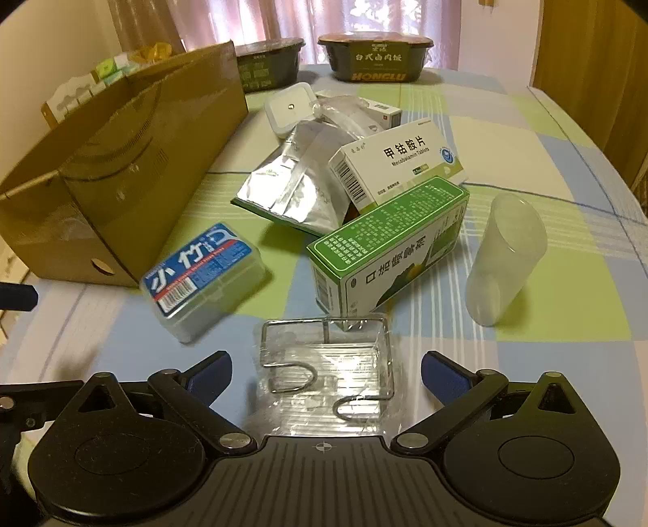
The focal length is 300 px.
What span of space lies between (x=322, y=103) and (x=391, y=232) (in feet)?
0.766

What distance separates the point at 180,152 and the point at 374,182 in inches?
8.18

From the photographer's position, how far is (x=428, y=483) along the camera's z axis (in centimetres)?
4.3

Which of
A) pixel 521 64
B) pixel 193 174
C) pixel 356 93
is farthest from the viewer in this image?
pixel 521 64

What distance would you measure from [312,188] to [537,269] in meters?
0.196

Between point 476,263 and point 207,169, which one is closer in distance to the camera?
point 476,263

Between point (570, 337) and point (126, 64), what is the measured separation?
162.3 cm

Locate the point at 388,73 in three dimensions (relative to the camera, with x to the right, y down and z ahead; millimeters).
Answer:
(121, -367, 441)

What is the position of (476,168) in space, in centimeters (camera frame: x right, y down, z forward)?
(17.3, -12.3, 28.7)

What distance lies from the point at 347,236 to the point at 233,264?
0.080m

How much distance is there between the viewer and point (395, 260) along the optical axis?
17.1cm

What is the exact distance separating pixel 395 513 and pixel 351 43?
1.837 ft

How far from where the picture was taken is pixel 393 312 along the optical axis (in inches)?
7.77

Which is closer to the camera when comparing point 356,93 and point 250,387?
point 250,387

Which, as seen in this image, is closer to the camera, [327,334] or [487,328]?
[327,334]

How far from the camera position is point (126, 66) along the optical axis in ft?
2.861

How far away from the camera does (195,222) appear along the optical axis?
0.277 metres

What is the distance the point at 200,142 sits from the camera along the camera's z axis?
1.014 ft

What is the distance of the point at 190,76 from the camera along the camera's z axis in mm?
256

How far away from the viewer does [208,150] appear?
328 mm

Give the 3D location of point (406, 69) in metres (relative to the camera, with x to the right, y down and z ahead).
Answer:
(0.154, -0.374, 0.428)

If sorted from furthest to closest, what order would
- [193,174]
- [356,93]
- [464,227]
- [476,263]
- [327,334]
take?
[356,93] → [193,174] → [464,227] → [476,263] → [327,334]

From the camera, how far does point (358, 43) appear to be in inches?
15.37
